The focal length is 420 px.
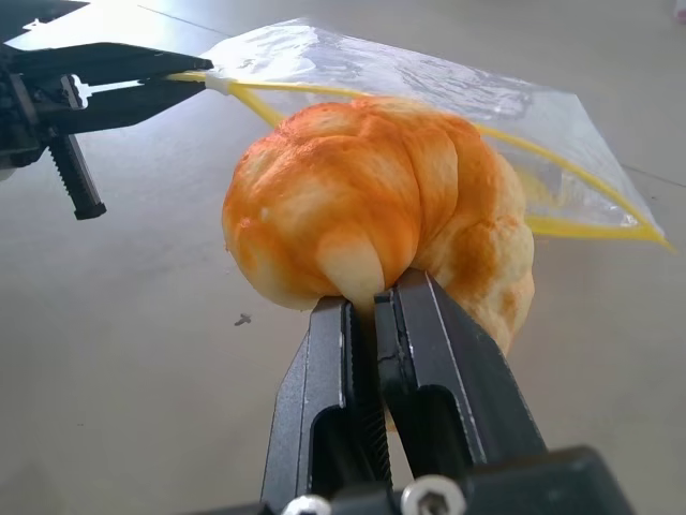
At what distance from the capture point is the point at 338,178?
8.2 centimetres

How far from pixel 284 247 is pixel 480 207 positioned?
0.165 feet

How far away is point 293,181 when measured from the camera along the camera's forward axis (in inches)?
3.28

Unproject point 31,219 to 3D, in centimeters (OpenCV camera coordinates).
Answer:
(-22.2, -2.7, 30.3)

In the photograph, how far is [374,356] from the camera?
0.261 ft

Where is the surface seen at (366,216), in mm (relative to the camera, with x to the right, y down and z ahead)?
(5, -8, 80)

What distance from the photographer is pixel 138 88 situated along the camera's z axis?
0.666 ft

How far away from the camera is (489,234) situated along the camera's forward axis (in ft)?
0.33

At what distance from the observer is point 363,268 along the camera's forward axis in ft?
0.26

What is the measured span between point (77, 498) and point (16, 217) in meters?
0.22

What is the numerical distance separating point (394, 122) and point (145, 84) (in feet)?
0.53

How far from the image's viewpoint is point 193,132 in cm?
35.6

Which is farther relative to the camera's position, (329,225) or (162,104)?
(162,104)

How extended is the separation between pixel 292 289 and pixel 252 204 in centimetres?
1.9

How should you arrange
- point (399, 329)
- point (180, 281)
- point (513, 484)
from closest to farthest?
point (513, 484) < point (399, 329) < point (180, 281)

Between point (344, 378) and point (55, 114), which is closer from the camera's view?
point (344, 378)

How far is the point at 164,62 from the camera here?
0.654 feet

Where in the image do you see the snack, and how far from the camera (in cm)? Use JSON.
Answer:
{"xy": [370, 210], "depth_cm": 8.1}
